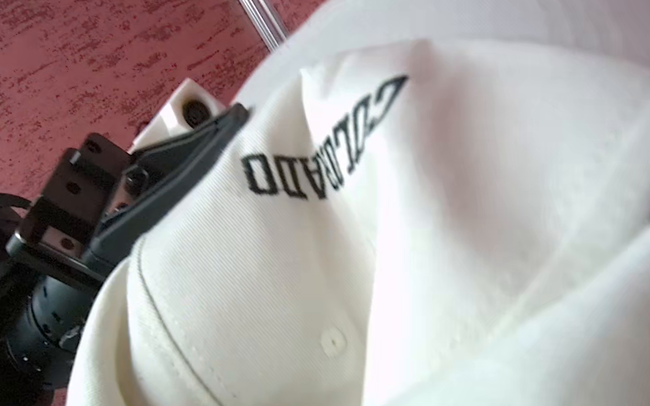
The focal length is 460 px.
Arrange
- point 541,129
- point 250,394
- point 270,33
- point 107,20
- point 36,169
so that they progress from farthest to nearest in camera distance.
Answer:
1. point 270,33
2. point 107,20
3. point 36,169
4. point 250,394
5. point 541,129

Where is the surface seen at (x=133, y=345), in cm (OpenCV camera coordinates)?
(-6.4, 4.4, 14.4)

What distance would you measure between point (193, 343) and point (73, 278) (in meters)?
0.09

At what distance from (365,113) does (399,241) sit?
4.4cm

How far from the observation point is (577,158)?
87 mm

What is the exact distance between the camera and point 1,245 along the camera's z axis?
235mm

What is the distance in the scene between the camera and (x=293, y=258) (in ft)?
0.49

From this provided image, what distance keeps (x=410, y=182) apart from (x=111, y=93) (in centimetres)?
69.8

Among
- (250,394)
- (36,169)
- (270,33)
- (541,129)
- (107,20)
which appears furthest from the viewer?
(270,33)

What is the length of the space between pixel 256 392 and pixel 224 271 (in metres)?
0.04

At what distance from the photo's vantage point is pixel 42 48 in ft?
2.16

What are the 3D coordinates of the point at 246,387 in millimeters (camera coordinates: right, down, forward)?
(-25, 55, 140)

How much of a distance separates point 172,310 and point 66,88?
0.65m

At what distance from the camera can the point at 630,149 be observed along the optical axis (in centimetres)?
8.2

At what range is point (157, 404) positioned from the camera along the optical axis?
14.0 cm

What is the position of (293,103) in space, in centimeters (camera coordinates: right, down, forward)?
(-1.2, -3.2, 16.4)

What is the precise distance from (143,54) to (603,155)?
2.463ft

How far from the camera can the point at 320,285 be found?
0.483 ft

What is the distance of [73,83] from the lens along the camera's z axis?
671 mm

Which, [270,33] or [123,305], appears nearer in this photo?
[123,305]

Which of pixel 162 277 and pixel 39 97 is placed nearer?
pixel 162 277

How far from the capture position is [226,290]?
0.479ft
